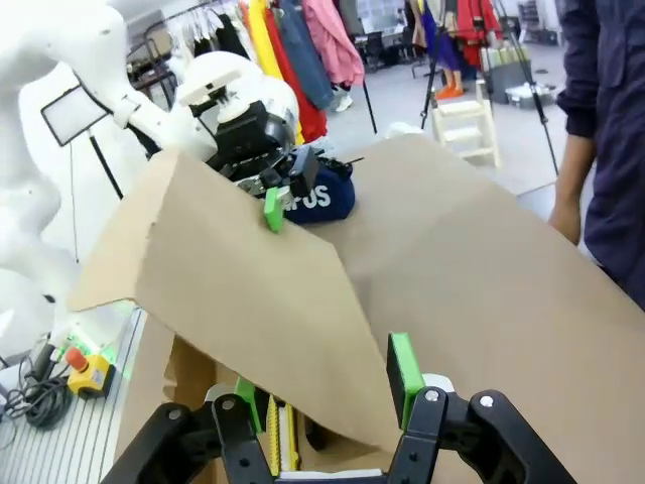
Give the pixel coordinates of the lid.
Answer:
(243, 292)

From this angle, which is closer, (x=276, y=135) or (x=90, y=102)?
(x=276, y=135)

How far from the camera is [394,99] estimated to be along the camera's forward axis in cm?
403.3

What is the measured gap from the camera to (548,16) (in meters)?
4.005

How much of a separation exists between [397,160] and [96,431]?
0.779 metres

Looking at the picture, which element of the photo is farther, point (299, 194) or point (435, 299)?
point (435, 299)

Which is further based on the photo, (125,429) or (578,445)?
(125,429)

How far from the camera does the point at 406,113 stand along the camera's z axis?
3476 millimetres

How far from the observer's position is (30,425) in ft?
1.826

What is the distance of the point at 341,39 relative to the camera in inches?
63.68

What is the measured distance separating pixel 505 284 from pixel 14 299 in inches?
49.44

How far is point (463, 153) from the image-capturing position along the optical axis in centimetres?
226.5

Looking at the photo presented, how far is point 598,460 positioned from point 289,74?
1.719m

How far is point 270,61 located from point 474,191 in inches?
50.95

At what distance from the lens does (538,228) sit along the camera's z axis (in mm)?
424

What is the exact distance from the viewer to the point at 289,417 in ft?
1.039

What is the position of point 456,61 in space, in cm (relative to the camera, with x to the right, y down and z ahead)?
(141.6, -200.1, 338.1)

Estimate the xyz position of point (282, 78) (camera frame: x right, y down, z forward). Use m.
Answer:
(-0.183, -0.769, 1.526)
